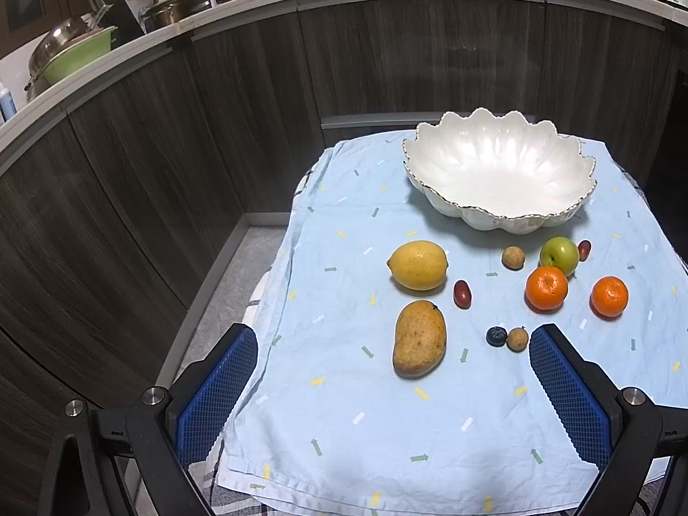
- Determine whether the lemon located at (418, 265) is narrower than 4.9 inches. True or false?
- true
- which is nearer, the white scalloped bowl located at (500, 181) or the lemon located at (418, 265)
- The nearer one is the lemon.
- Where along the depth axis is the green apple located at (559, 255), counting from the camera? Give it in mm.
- It's about 334 millimeters away.
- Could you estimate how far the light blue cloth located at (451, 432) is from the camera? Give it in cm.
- It's 24.5 centimeters away.
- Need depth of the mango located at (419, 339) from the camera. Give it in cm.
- I'd estimate 28.6 centimeters.
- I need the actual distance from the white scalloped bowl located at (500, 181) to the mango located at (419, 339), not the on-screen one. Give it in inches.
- My estimate is 11.9 inches.
